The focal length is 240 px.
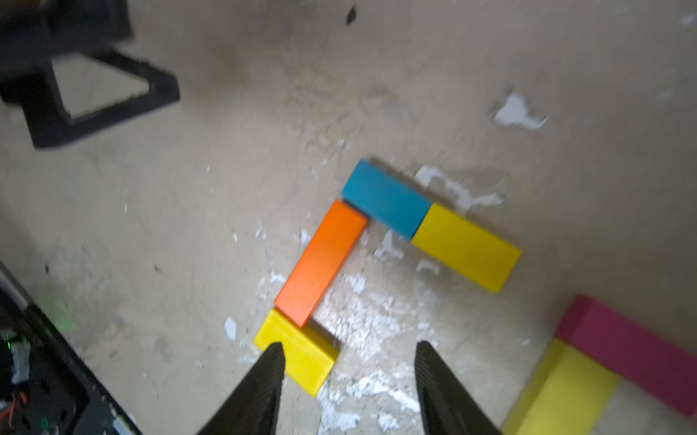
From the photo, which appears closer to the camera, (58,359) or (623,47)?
(623,47)

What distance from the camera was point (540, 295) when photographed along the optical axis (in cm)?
16.1

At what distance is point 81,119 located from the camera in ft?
0.461

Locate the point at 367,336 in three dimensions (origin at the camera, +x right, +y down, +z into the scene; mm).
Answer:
(16, 84, 184)

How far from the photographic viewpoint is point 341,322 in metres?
0.190

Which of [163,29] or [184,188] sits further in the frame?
[163,29]

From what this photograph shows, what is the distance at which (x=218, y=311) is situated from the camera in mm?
216

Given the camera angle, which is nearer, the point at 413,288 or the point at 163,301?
the point at 413,288

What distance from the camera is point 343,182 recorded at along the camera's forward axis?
19.9 centimetres

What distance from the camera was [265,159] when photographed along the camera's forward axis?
0.714 feet

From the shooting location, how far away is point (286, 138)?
21.5 centimetres

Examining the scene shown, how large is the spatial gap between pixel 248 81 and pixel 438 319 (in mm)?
250

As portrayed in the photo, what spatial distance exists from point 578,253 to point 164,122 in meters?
0.363

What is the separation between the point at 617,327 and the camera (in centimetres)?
13.8

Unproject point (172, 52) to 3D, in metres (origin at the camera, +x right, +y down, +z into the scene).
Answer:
(-0.181, -0.159, 0.255)

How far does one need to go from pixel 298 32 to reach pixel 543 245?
0.253m

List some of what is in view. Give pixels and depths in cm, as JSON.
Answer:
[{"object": "short yellow matte corner block", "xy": [298, 350], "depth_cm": 18.0}, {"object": "teal matte block", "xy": [386, 199], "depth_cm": 17.5}, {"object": "long orange matte block", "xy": [321, 263], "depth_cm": 18.3}, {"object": "yellow matte end block", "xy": [465, 246], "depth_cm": 16.0}]

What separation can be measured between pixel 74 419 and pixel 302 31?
0.402 metres
